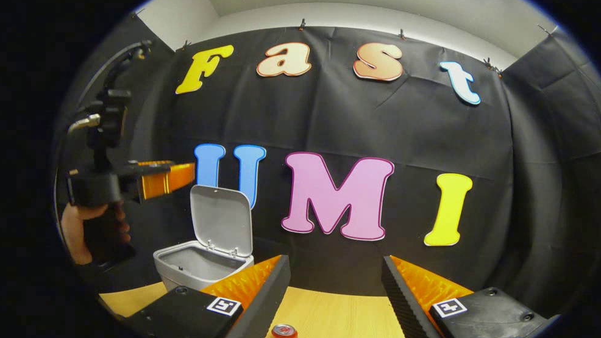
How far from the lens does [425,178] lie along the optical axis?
506 millimetres

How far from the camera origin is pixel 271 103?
64.6 centimetres

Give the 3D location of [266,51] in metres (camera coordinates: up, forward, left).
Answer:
(0.581, 0.703, 0.174)

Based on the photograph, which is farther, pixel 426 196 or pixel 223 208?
pixel 426 196

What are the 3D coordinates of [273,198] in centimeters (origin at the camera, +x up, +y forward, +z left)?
(-10.3, 59.8, 8.4)

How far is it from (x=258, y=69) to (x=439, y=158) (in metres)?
0.776

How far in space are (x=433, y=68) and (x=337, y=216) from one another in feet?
2.608

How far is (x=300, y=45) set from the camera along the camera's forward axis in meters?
0.706

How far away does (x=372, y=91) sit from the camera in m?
0.599

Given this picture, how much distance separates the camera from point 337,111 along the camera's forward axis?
0.596 m

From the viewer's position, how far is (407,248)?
502mm

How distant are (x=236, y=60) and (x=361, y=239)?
0.931m

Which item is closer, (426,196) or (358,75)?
(426,196)

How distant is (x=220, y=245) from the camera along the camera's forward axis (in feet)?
1.273

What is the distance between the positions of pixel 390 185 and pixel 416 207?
0.387 ft

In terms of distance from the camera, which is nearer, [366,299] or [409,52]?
[366,299]

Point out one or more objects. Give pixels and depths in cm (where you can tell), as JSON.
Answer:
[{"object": "wooden desktop", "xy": [328, 314], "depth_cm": 43.9}, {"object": "red pop can", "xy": [284, 337]}]

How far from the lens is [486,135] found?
1.571 ft
